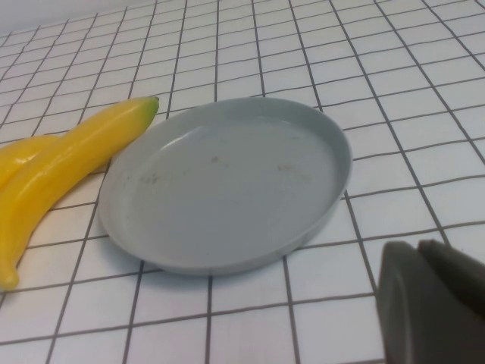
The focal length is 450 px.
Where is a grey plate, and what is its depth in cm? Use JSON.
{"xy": [235, 181], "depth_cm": 34.2}
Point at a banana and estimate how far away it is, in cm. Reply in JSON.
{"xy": [42, 181], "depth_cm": 33.9}
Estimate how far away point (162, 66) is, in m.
0.52
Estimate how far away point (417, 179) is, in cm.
31.1
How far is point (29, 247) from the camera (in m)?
0.33
